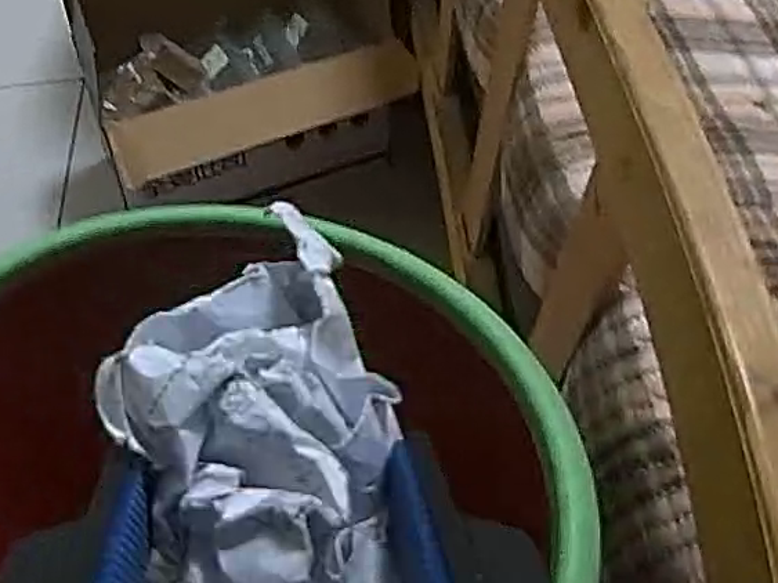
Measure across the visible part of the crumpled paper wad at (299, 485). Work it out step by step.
Physical size ≈ 3.3 cm
Opposite edges: (157, 519), (393, 464)
Size in pixels = √((393 - 157)² + (519 - 464)²) = 242 px
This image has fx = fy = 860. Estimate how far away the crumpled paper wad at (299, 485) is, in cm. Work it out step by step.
Distance = focal length × physical size / size in pixels = 860 × 3.3 / 242 = 11.7 cm
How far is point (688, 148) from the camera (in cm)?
25.8
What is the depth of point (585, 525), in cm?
22.6
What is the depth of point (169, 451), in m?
0.112
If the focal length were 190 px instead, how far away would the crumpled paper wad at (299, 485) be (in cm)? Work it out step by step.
Distance = focal length × physical size / size in pixels = 190 × 3.3 / 242 = 2.6 cm
